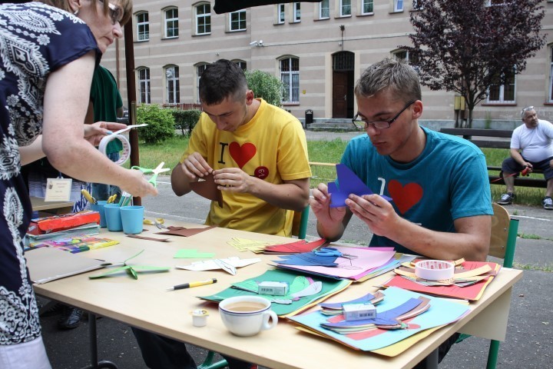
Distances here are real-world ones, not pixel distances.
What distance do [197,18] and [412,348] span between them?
26945mm

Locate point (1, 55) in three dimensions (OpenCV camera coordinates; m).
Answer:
(-0.65, -0.31, 1.29)

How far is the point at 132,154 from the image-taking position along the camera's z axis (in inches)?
188

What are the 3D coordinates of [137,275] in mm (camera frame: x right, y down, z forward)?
(-462, 303, 1811)

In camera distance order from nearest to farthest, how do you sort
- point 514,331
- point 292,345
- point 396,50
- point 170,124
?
point 292,345 < point 514,331 < point 170,124 < point 396,50

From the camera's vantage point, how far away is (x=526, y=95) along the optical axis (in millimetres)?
18828

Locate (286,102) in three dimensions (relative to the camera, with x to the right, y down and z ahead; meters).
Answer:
(0.46, -3.64, 24.17)

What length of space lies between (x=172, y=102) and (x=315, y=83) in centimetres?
863

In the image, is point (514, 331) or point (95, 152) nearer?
point (95, 152)

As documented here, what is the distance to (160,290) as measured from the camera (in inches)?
65.1

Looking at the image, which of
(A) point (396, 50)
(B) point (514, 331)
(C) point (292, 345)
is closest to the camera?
(C) point (292, 345)

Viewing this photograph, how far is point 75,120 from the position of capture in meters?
1.35

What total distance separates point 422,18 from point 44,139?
17693mm

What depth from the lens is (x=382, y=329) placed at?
131 cm

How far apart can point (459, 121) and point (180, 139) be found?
33.5 ft

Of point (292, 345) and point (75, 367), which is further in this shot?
point (75, 367)

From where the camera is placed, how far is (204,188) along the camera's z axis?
264 centimetres

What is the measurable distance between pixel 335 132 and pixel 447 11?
21.5ft

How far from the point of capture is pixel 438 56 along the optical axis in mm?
16156

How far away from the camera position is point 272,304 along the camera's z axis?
1.48 metres

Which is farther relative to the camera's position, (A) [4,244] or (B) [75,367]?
(B) [75,367]

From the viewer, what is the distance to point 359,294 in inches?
62.9

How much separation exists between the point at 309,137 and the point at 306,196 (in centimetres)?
1595
